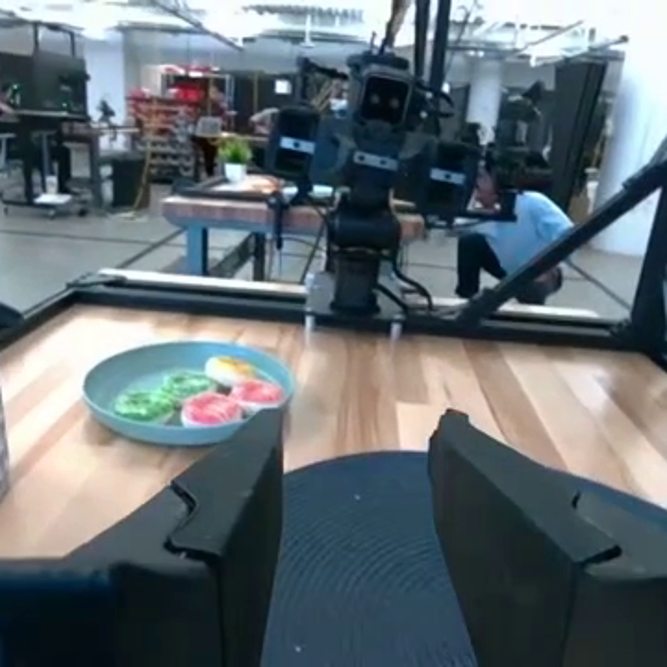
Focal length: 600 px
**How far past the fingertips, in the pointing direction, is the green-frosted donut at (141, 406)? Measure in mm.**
342 mm from the fingertips.

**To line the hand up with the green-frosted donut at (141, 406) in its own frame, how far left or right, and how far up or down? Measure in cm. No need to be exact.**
You'd move 15 cm to the left and 16 cm down.

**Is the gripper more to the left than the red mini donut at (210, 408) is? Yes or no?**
no

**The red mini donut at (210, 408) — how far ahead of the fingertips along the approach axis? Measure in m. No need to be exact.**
I'd say 0.35 m.

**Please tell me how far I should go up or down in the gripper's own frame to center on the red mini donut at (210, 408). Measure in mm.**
The up/down offset of the red mini donut at (210, 408) from the tool axis, in the gripper's own frame, is 168 mm down.

